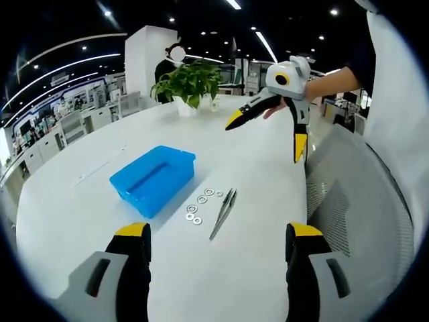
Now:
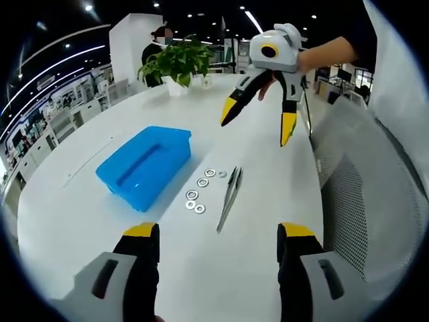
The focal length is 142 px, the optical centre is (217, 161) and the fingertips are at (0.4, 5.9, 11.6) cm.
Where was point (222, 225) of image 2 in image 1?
[214, 235]
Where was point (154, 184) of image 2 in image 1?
[161, 196]
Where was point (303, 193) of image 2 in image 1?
[290, 214]
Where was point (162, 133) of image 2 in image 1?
[170, 153]
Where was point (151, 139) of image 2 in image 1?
[160, 157]
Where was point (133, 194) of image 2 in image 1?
[142, 203]
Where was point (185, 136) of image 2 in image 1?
[190, 158]
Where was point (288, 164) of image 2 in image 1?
[282, 187]
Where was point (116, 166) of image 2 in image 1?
[128, 177]
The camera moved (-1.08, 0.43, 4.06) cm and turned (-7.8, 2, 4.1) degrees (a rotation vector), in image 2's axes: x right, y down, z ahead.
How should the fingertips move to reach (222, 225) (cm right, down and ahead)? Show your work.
Match in image 1: (214, 235)
Lens distortion: too large to triangulate
Estimated depth ≈ 17.3 cm
Right of the camera ≈ 0.7 cm
Down from the camera ≈ 8.5 cm
From the fingertips = (right, down, depth) - fingertips = (0.7, 8.5, 17.3) - (0.4, 5.9, 11.6) = (0.3, 2.6, 5.7) cm
Would closing now pinch that exact spot? no
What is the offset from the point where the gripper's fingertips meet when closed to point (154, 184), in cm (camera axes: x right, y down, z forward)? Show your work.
Match in image 1: (161, 196)
Lens distortion: small
Corrected for the turn = (161, 196) rotated by (7.8, -2, -4.1) degrees = (159, 180)
Disparity in x = 159 - 154 = 5 px, too small to triangulate
Estimated depth ≈ 19.7 cm
Right of the camera ≈ -9.5 cm
Down from the camera ≈ 3.4 cm
From the fingertips = (right, down, depth) - fingertips = (-9.5, 3.4, 19.7) - (0.4, 5.9, 11.6) = (-9.9, -2.5, 8.1) cm
Would closing now pinch that exact spot? no
